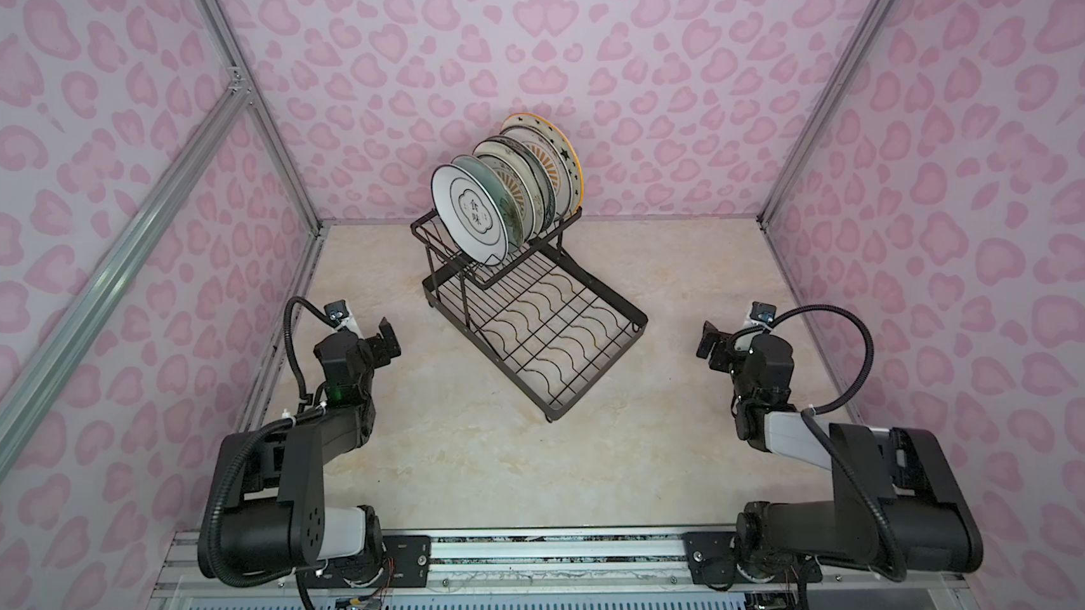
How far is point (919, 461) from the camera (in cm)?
46.0
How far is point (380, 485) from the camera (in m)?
0.83
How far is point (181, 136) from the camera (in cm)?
80.7
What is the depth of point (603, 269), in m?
1.13
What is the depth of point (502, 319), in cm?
102.1
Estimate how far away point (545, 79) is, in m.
0.98
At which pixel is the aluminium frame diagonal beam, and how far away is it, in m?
(44, 369), 0.537 m
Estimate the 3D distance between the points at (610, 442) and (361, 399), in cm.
45.1
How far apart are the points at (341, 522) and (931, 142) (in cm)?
106.1
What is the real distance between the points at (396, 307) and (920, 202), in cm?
101.9
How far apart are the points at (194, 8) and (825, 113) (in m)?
1.23
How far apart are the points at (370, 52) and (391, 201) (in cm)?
38.6
